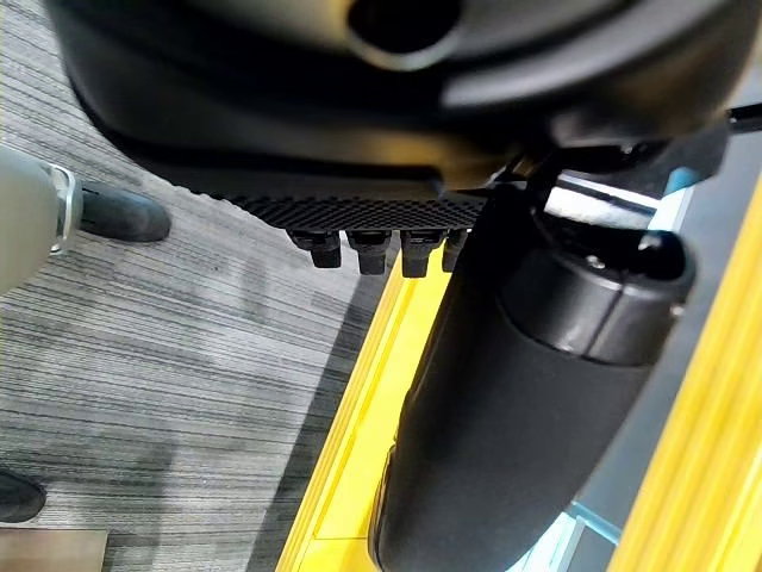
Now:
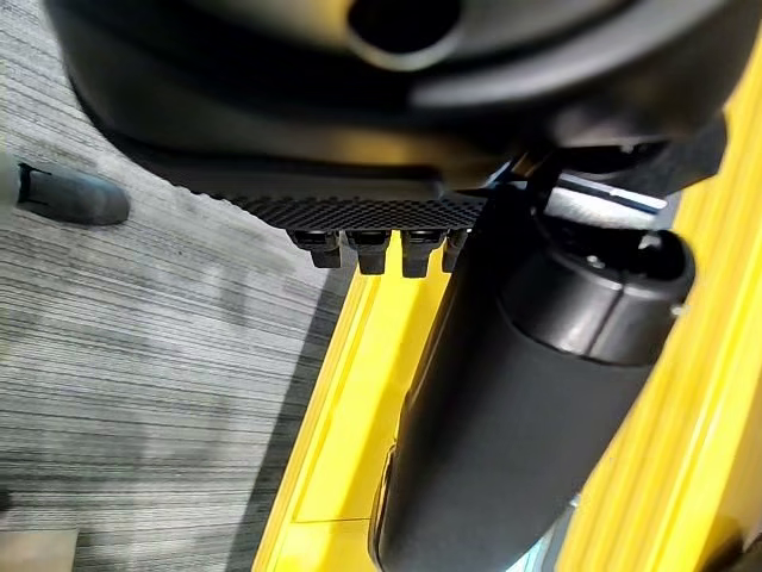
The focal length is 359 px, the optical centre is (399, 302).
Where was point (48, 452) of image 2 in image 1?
[84, 456]
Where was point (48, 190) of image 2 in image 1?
[95, 208]
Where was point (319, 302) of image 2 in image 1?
[346, 316]
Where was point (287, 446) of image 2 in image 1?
[309, 457]
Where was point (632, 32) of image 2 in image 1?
on the gripper
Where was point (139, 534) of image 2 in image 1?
[165, 537]
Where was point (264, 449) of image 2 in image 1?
[287, 459]
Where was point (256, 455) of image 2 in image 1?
[279, 465]
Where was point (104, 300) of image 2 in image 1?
[143, 313]
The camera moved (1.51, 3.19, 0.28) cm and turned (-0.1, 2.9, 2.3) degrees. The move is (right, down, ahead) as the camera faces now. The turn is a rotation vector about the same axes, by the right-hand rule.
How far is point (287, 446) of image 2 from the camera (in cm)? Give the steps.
Match in image 1: (309, 457)
Lens distortion: small
Corrected for the turn = (309, 457) rotated by (0.1, -2.9, -2.3) degrees = (296, 462)
Parallax in y = 462 - 446 = 16 px
Pixels from centre = 462 - 302 = 160 px
Depth = (focal length * move down - pixels from centre * move ahead) / parallax = (359 * 3.19 - 160 * 0.28) / 16 = (1145.21 - 44.8) / 16 = 1100.41 / 16 = 68.8 cm
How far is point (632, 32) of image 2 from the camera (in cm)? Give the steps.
Match in image 1: it moves with the camera, so can't triangulate
Depth by eye: about 3.9 cm
